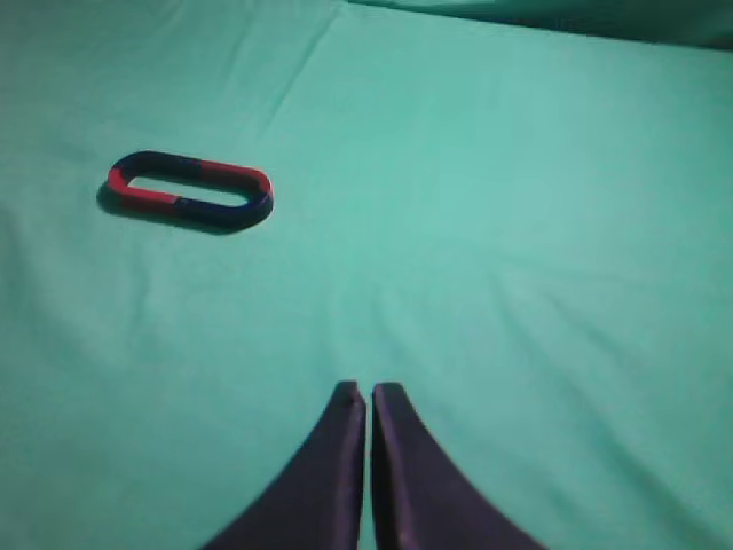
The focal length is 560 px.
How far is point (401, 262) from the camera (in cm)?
50.3
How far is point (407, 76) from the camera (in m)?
0.68
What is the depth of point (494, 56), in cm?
69.0
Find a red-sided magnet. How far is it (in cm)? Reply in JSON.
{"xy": [138, 195], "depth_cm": 54.1}
